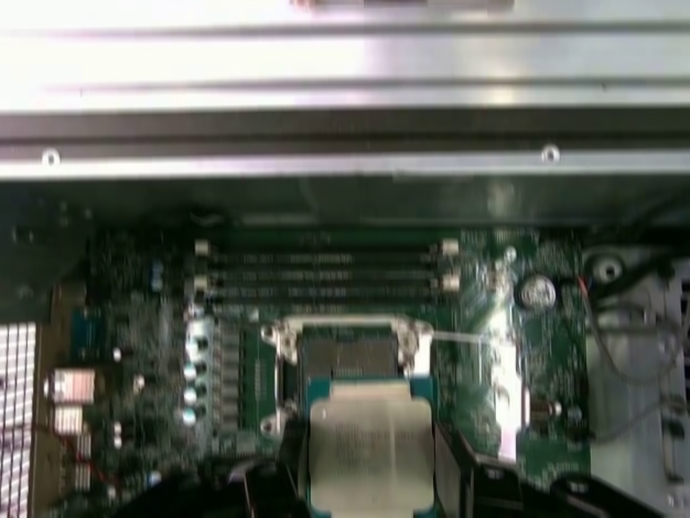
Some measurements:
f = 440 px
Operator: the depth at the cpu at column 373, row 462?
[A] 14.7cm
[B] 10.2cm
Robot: [A] 14.7cm
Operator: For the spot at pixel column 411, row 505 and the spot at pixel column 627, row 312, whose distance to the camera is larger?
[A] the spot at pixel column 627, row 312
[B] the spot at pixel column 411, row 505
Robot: [A] the spot at pixel column 627, row 312
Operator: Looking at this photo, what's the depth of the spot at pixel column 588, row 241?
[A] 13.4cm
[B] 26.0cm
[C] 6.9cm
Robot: [B] 26.0cm
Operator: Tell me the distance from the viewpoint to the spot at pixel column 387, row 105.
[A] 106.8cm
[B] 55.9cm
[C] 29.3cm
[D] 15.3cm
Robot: [C] 29.3cm
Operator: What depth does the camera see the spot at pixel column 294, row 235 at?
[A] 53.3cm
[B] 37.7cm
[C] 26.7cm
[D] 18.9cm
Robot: [C] 26.7cm
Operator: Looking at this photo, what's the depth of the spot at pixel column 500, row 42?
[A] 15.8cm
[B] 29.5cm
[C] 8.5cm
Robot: [B] 29.5cm
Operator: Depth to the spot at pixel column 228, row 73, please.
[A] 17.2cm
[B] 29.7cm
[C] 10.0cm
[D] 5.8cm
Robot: [B] 29.7cm
